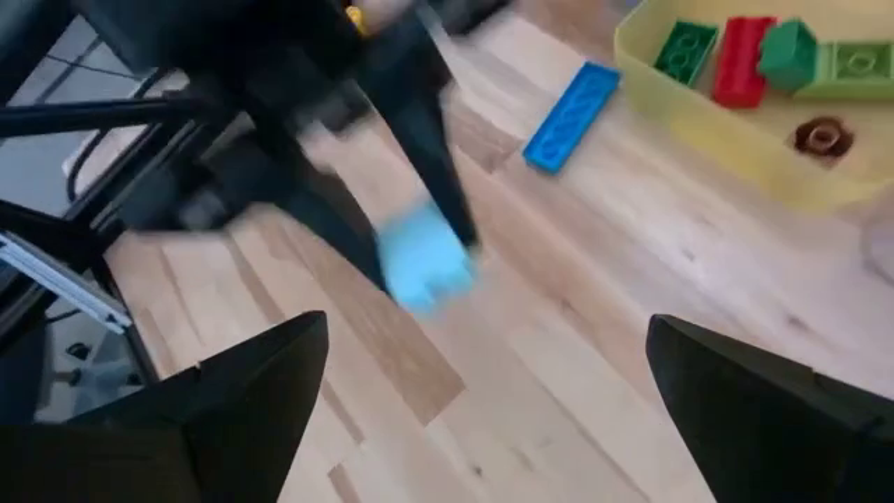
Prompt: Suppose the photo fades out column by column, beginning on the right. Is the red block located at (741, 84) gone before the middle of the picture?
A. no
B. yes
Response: B.

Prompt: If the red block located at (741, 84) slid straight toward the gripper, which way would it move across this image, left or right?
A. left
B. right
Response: A.

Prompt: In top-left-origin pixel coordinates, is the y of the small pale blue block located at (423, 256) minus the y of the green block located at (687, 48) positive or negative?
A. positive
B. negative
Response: A.

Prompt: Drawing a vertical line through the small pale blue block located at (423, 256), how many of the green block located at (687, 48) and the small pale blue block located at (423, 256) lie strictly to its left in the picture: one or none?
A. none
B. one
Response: A.

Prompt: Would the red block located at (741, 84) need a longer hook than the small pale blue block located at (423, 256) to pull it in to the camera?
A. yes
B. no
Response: A.

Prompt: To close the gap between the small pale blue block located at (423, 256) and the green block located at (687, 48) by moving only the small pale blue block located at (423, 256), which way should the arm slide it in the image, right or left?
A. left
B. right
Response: B.

